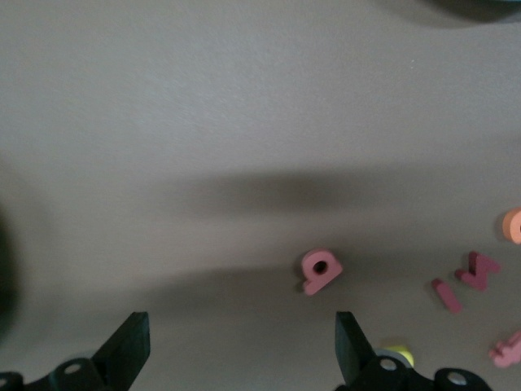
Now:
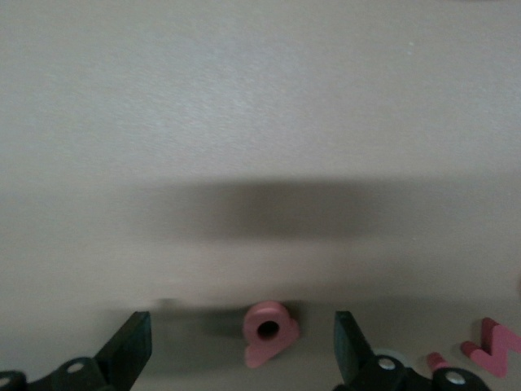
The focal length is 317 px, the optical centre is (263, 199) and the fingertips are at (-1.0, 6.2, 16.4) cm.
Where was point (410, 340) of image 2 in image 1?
[419, 272]
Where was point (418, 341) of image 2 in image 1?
[424, 272]
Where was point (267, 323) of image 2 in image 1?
[319, 263]
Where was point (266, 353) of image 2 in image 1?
[320, 283]
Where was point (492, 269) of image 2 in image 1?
[474, 216]
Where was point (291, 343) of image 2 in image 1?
[337, 275]
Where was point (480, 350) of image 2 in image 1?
[468, 273]
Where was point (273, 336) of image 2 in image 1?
[324, 272]
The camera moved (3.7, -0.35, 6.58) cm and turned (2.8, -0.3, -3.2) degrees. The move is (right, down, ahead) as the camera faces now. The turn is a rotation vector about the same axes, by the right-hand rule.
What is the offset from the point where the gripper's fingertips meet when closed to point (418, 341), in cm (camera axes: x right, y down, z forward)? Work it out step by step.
In image 1: (424, 272)
Lens distortion: small
With the camera's turn undone = (424, 272) rotated by (-2.8, 0.3, 3.2) degrees = (423, 298)
Parallax in y = 298 - 341 = -43 px
Pixels from centre = 298 - 199 = 99 px
Depth = (focal length * move down - pixels from centre * move ahead) / parallax = (317 * (-0.35) - 99 * 6.58) / (-43) = (-110.95 - 651.42) / (-43) = -762.37 / (-43) = 17.7 cm
Right of the camera ~ 8.8 cm
Down from the camera ~ 8.1 cm
Offset = (right, down, depth) - fingertips = (8.8, 8.1, 17.7) - (-1.0, 6.2, 16.4) = (9.8, 1.9, 1.3) cm
Would the fingertips close on that exact spot? no
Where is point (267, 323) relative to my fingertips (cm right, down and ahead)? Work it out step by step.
In image 1: (319, 263)
Lens distortion: small
With the camera's turn undone = (319, 263) rotated by (-2.8, 0.3, 3.2) degrees = (317, 282)
Parallax in x = 317 - 267 = 50 px
Pixels from centre = 317 - 263 = 54 px
Depth = (focal length * move right - pixels from centre * move ahead) / parallax = (317 * 3.7 - 54 * 6.58) / 50 = (1172.9 - 355.32) / 50 = 817.58 / 50 = 16.4 cm
Right of the camera = (x - centre x) * depth / focal length = (267 - 263) * 16.4 / 317 = 0.2 cm
Down from the camera = (y - centre y) * depth / focal length = (323 - 199) * 16.4 / 317 = 6.4 cm
Offset = (right, down, depth) - fingertips = (0.2, 6.4, 16.4) - (-1.0, 6.2, 16.4) = (1.2, 0.2, 0.0) cm
Would the fingertips close on that exact spot? yes
